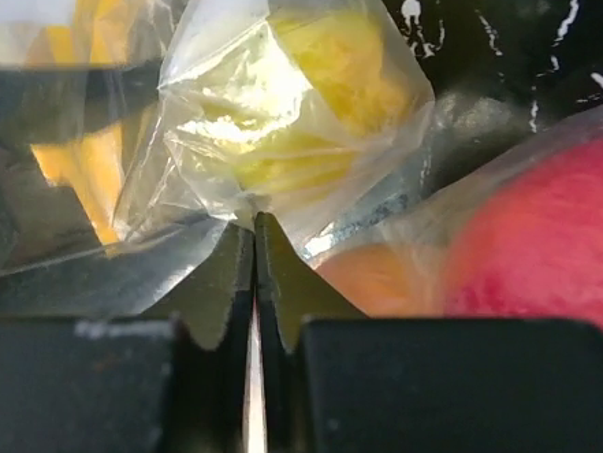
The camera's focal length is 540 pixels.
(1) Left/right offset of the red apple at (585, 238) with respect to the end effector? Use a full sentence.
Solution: Compared with the fingertips, the red apple at (585, 238) sits off to the side by 5.2 cm right.
